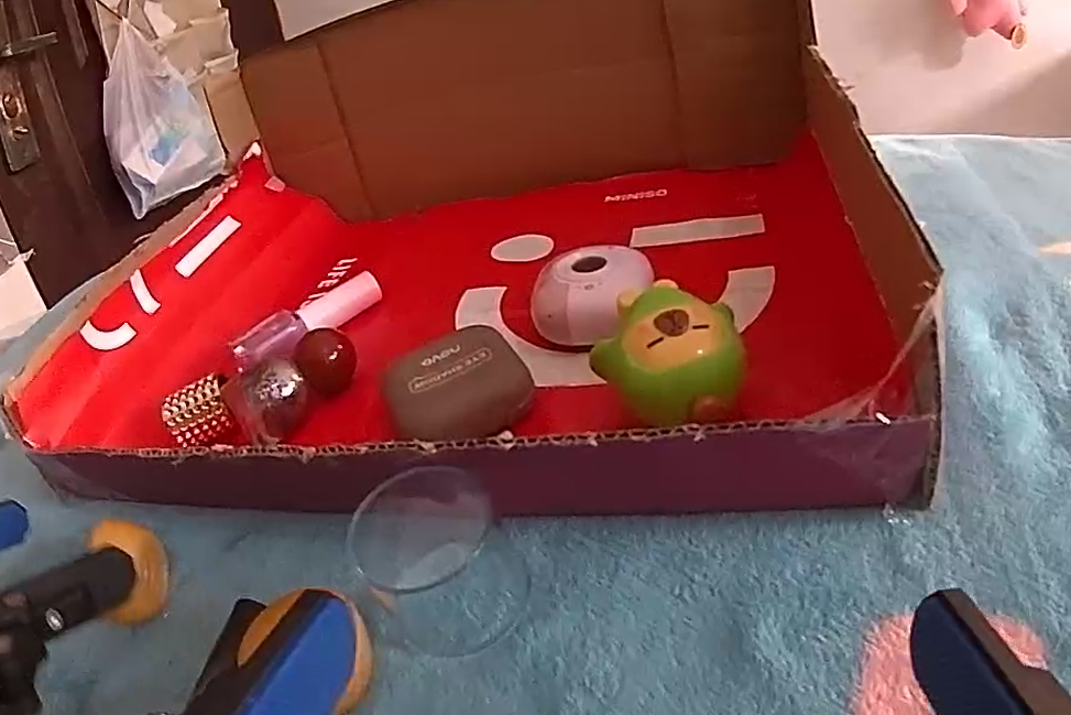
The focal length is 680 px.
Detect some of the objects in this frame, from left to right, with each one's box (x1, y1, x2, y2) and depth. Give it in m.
1. white plastic bag: [103, 20, 226, 218]; 0.762 m
2. pink lip gloss tube: [230, 272, 382, 376]; 0.264 m
3. dark red ball: [294, 328, 358, 398]; 0.239 m
4. clear plastic cup: [348, 466, 528, 658]; 0.141 m
5. white round container: [531, 246, 655, 348]; 0.234 m
6. green toy figure: [590, 280, 746, 426]; 0.185 m

